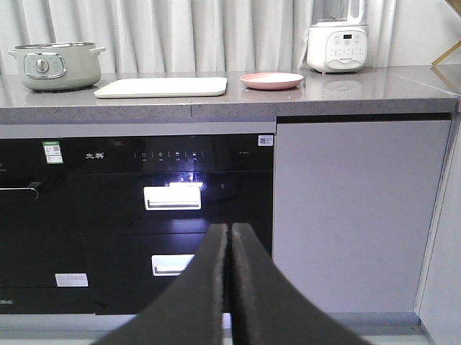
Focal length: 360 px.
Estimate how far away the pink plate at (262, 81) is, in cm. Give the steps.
Real size: about 17.5 cm
Opposite edges: (241, 81), (300, 81)
Size in the image = 300 - 241 = 59 px
Distance = focal length * real size / size in the image = 360 * 17.5 / 59 = 106.8 cm
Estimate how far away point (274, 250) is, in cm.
110.4
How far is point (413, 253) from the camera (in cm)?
109.4
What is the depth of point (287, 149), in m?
0.977
